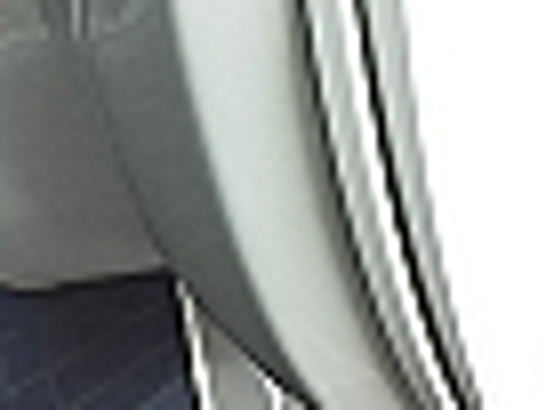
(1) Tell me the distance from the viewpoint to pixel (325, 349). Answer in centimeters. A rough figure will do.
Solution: 34 centimeters from the camera.
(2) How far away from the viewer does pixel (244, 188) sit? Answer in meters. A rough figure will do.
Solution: It's roughly 0.30 meters from the lens.
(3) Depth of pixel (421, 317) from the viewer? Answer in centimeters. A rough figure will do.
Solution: The camera is 31 centimeters from pixel (421, 317).
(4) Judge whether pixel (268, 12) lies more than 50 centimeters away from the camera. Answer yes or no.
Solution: no
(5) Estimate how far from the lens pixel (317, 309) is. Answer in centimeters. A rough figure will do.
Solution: Depth: 32 centimeters.
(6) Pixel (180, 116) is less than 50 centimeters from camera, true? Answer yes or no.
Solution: yes
